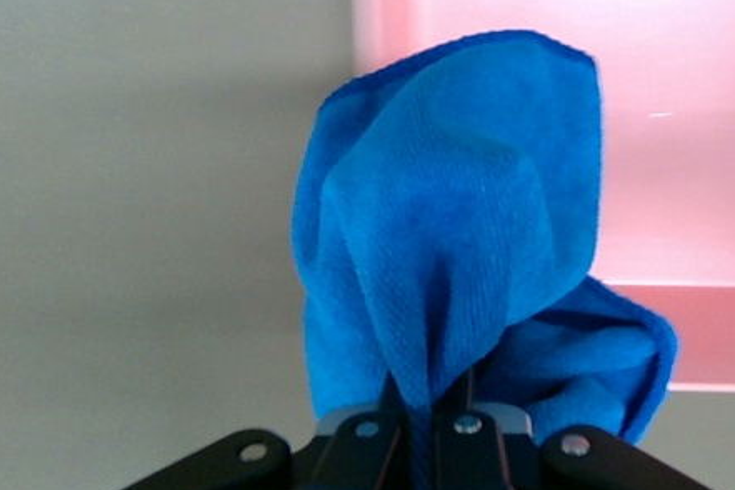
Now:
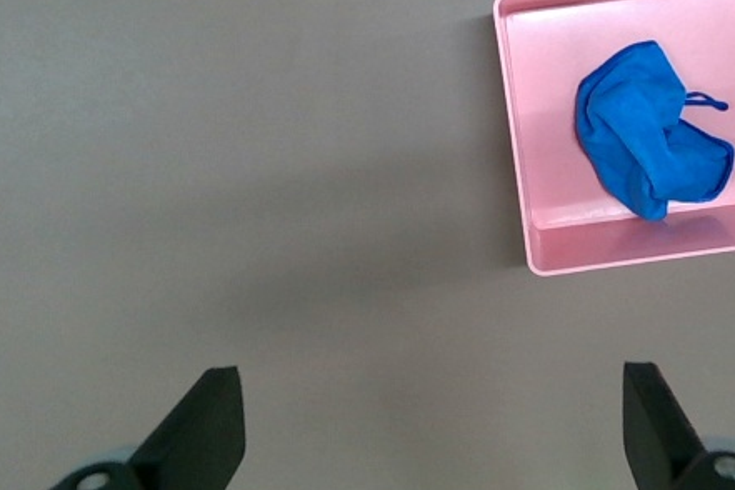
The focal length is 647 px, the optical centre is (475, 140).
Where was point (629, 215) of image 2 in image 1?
hidden
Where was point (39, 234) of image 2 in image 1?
out of view
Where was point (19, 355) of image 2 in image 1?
out of view
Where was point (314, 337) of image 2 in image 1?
[81, 377]
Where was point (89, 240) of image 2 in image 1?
out of view
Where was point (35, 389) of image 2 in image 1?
out of view
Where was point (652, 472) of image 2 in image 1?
on the gripper
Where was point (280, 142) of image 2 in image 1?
[40, 89]
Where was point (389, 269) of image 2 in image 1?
[196, 300]
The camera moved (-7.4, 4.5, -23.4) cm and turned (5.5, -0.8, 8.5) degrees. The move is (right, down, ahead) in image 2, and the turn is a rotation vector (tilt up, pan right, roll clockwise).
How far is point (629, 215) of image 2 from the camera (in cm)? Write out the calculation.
Match in image 1: hidden, so can't triangulate
Estimated depth ≈ 64.4 cm
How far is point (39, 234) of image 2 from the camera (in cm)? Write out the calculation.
Match in image 1: out of view, so can't triangulate
Estimated depth ≈ 66.1 cm
